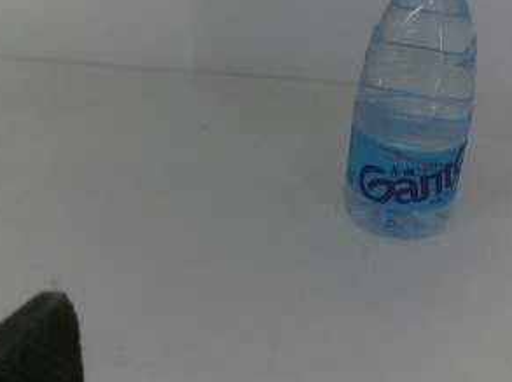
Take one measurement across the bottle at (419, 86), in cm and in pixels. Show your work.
Actual size ≈ 5.9 cm
Endpoints: (363, 75), (472, 97)
Apparent size = √((472 − 363)² + (97 − 75)²) = 111 px
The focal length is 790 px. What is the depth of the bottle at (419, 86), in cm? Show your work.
Distance from the camera = focal length × actual size / apparent size = 790 × 5.9 / 111 = 42.0 cm
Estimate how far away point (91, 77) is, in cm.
61.5
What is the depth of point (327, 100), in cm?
61.2
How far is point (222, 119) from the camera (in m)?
0.57
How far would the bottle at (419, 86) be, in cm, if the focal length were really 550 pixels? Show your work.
Distance from the camera = focal length × actual size / apparent size = 550 × 5.9 / 111 = 29.2 cm
